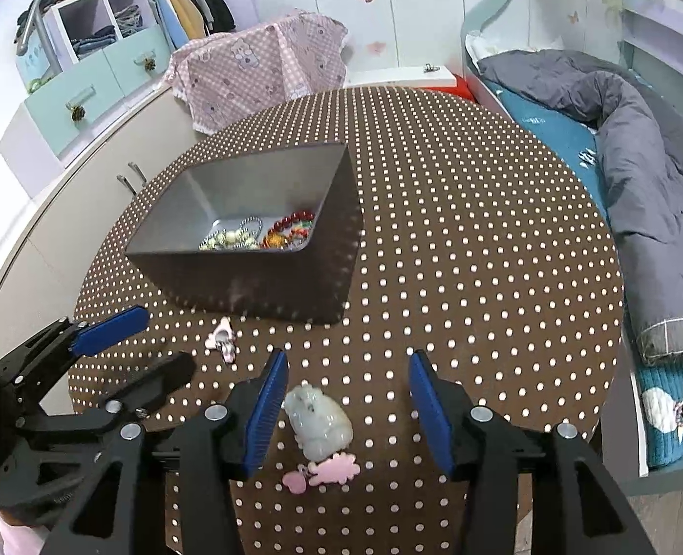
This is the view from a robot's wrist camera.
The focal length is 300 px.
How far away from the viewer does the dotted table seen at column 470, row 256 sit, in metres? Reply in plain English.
The dotted table seen at column 470, row 256 appears at a camera distance of 0.185 metres.
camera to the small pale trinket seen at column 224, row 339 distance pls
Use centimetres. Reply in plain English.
The distance from the camera to the small pale trinket seen at column 224, row 339 is 17.9 centimetres.
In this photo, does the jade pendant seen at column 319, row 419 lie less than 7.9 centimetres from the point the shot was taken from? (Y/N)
N
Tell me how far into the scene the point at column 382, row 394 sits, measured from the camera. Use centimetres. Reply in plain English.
Relative to the camera, the point at column 382, row 394 sits at a depth of 14.7 centimetres.
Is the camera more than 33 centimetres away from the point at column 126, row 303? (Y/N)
N
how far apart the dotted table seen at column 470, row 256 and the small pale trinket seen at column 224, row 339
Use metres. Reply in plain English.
The 3D distance between the dotted table seen at column 470, row 256 and the small pale trinket seen at column 224, row 339 comes to 0.168 metres.
